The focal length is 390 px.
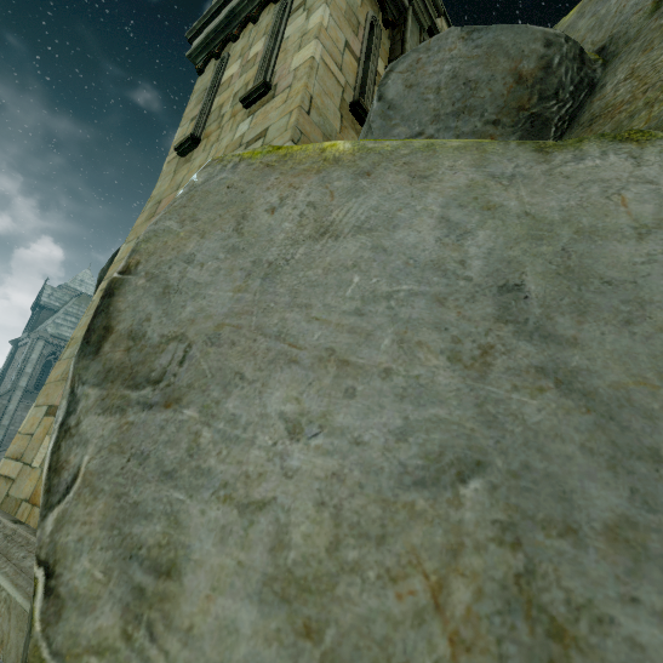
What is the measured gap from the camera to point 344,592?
737mm

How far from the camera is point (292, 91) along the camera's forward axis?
177 inches

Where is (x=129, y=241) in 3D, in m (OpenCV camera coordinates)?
(-3.12, -1.38, 5.93)

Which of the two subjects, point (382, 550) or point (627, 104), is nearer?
point (382, 550)

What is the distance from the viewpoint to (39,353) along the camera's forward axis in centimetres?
3569

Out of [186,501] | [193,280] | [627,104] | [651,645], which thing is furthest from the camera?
[627,104]

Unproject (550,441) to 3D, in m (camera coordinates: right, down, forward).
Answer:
(0.46, 0.23, 0.82)

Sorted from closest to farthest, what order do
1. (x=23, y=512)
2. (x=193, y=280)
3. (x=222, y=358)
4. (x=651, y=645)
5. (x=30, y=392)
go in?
1. (x=651, y=645)
2. (x=222, y=358)
3. (x=193, y=280)
4. (x=23, y=512)
5. (x=30, y=392)

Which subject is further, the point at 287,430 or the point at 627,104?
the point at 627,104

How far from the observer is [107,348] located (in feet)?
4.15

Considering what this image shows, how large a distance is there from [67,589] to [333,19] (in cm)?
631

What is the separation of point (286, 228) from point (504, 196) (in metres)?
0.73

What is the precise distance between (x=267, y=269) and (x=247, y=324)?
212mm

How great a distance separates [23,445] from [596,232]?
5818 millimetres

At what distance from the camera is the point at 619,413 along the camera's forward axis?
0.84m

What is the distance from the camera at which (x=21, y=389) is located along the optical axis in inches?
1348

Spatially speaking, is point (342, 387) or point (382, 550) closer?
point (382, 550)

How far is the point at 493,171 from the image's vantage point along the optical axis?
134 centimetres

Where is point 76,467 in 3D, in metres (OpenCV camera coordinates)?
(-0.69, 0.37, 1.04)

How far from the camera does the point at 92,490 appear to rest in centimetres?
98

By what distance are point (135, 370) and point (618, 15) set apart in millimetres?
3660

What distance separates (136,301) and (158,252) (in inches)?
9.2

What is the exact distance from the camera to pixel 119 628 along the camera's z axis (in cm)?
78
